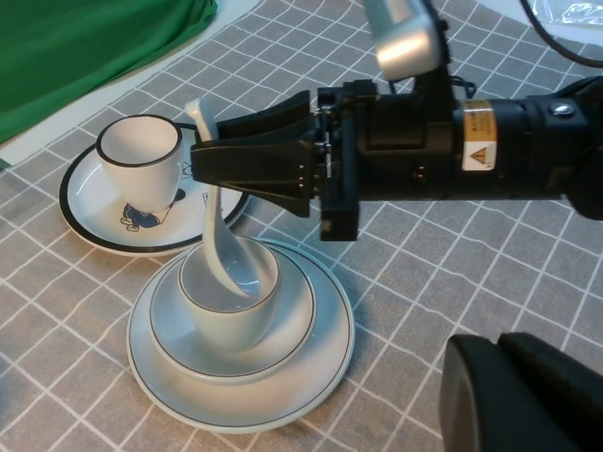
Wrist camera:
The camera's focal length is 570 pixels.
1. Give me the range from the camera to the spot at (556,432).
8.6 cm
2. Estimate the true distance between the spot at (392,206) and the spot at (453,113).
28.1 cm
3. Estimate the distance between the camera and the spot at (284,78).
73.1 cm
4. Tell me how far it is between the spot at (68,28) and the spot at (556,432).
68.4 cm
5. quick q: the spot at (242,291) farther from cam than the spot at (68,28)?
no
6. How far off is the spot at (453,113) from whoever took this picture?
29.9 cm
